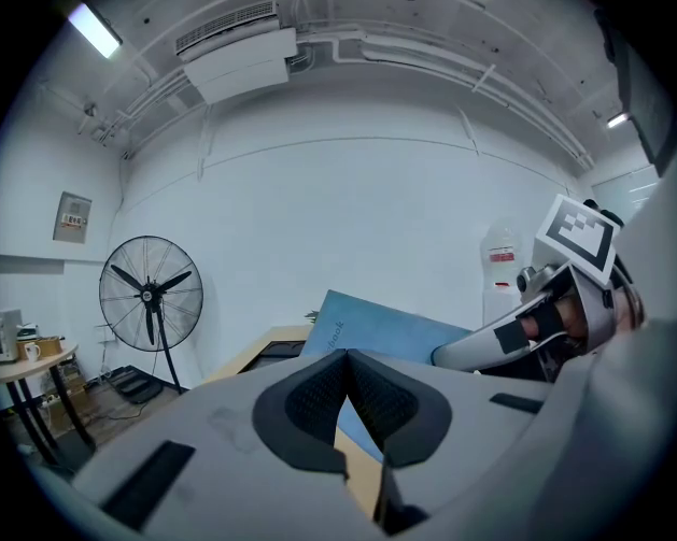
[request] what depth is pixel <356, 174> at
In centimeters, please. Leave out the unit.
[reply] 104.4
[request] What's the z-distance of pixel <380, 213> from the camera? In centimeters, please. Leave out the unit.
[reply] 103.3
[request] Estimate the distance between the camera and pixel <227, 330>. In centimeters, please. Leave out the unit.
[reply] 102.8
[request] What's the as-the-crow-flies distance from pixel <227, 330> to pixel <341, 285>? In centimeters, please. Leave out the unit.
[reply] 90.6
[request] Checking: how far is pixel <388, 243> from my camera right now? In centimeters, please. Leave out the unit.
[reply] 102.6
